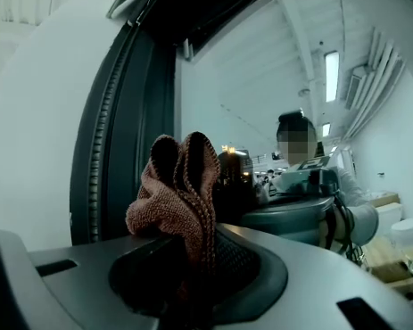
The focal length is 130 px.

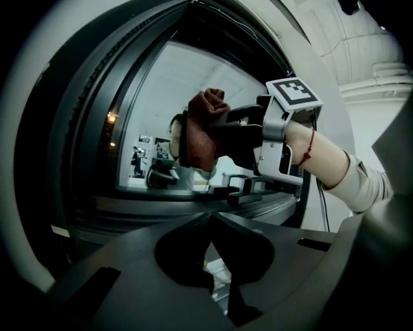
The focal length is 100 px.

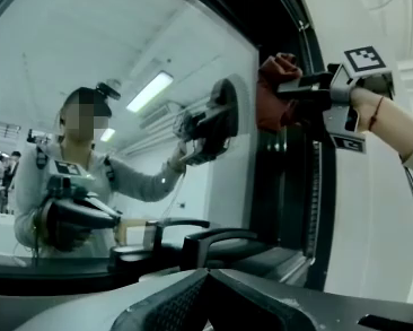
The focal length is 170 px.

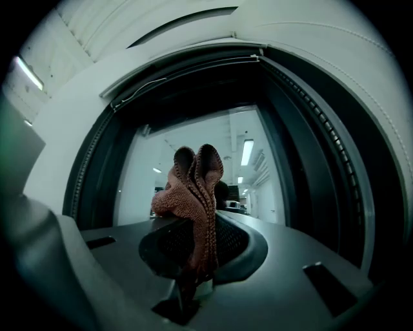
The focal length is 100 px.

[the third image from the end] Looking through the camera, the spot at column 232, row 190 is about 28.9 cm away.
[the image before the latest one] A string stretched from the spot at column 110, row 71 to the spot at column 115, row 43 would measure 52.3 cm.
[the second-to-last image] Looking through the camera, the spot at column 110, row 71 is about 209.8 cm away.
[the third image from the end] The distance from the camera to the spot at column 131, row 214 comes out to 10.4 cm.
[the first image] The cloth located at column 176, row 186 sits 9.2 cm from the camera.
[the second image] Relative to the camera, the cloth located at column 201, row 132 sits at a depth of 17.4 cm.
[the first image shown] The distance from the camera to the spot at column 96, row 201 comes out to 18.9 cm.
